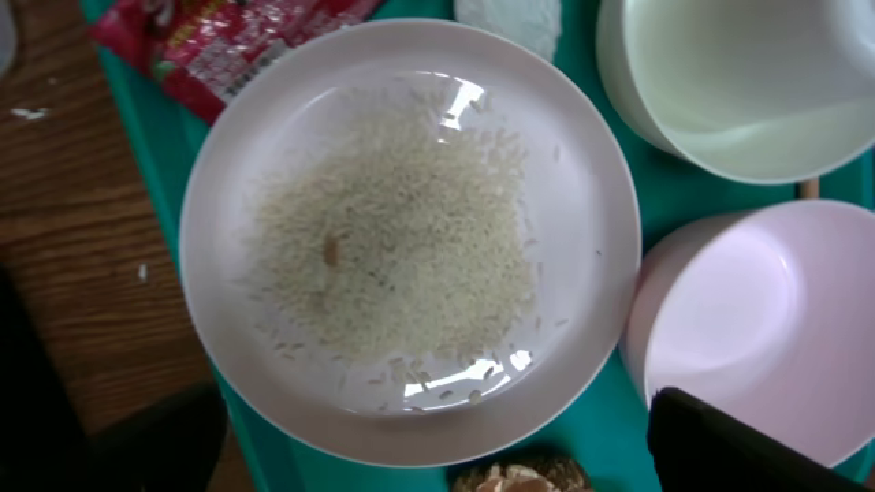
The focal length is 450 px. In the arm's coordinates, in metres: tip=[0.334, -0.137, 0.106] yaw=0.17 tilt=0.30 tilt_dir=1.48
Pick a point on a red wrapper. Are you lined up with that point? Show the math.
Red wrapper: pixel (201, 43)
Where the gripper would land: (417, 284)
Gap right in the picture ~ -0.076 m
Gap up in the picture ~ 0.092 m
Picture right, in the arm's axes = (cos(yaw), sin(yaw)) = (cos(0.17), sin(0.17)) = (0.986, 0.169)
Picture up, in the arm's axes = (-sin(yaw), cos(yaw)) = (-0.169, 0.986)
Move = gap right * picture right + gap up * picture up = -0.076 * (0.986, 0.169) + 0.092 * (-0.169, 0.986) = (-0.090, 0.078) m
Target = tip + move = (0.334, -0.137) + (-0.090, 0.078) = (0.244, -0.059) m
Distance to move = sqrt((-0.090)**2 + 0.078**2) = 0.119 m
Lined up (within 0.02 m)? 0.119 >= 0.02, so no
